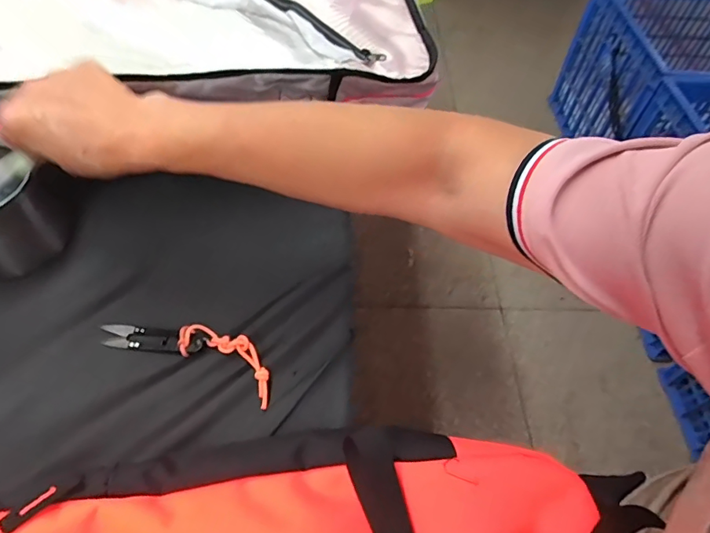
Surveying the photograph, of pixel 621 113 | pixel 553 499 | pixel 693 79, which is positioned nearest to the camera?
pixel 553 499

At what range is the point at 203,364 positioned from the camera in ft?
1.373

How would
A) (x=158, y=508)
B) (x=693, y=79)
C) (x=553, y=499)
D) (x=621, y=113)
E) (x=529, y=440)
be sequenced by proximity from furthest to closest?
(x=621, y=113)
(x=693, y=79)
(x=529, y=440)
(x=553, y=499)
(x=158, y=508)

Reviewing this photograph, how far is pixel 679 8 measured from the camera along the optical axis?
1.771 m

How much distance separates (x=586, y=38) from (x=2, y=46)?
1932 mm

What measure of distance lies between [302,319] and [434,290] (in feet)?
2.949

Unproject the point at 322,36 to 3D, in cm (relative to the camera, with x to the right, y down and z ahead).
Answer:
(-3.6, -25.8, 51.9)

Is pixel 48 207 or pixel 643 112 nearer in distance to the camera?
pixel 48 207

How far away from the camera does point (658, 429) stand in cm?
113.4

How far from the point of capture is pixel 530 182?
10.76 inches

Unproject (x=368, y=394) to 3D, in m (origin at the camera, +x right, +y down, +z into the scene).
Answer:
(0.036, 0.337, 1.217)

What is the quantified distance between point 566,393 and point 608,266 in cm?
108.8

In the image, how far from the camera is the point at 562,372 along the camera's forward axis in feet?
4.023

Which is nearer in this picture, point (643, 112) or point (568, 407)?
point (568, 407)

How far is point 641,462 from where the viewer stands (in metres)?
1.126

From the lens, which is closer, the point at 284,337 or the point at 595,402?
the point at 284,337

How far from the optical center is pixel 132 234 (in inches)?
20.42

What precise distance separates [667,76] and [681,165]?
1358 mm

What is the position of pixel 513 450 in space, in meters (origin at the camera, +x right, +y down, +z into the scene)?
(0.135, 0.156, 0.393)

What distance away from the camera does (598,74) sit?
1.697m

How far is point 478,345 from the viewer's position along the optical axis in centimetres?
128.4

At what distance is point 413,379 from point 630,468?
0.557m

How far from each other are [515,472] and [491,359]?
938mm
